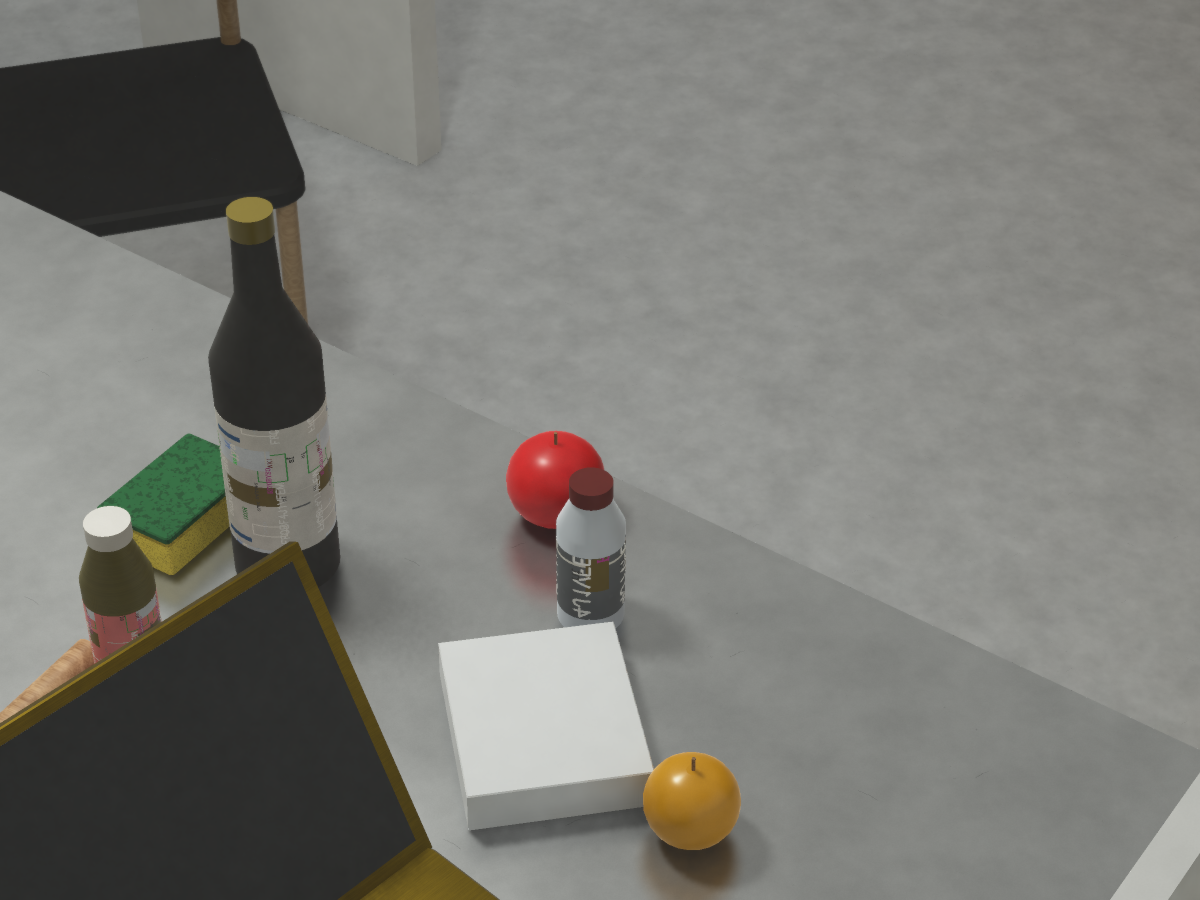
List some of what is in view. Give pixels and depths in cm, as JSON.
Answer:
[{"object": "bottle", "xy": [590, 552], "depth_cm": 153.8}, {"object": "box", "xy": [543, 725], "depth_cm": 147.6}]

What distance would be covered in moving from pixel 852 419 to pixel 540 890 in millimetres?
1911

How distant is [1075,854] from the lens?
1435mm

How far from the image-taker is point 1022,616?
293.6 centimetres

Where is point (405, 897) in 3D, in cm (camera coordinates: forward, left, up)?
(139.0, 11.9, -27.3)

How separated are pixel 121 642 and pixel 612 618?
33.6 cm

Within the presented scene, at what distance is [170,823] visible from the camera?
130.5 cm

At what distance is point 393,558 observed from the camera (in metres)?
1.65

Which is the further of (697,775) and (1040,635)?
(1040,635)

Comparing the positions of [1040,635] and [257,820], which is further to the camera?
[1040,635]

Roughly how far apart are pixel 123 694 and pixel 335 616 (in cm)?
32.7

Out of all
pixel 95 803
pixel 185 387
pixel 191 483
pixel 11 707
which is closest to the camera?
pixel 95 803

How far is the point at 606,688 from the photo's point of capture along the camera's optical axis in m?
1.50

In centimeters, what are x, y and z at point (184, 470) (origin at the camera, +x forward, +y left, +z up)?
(166.8, 30.5, -1.5)

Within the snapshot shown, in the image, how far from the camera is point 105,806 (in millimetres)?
1278

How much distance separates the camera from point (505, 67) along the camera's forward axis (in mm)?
4029

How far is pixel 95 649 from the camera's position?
1499 millimetres

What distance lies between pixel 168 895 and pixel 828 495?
191.2 cm
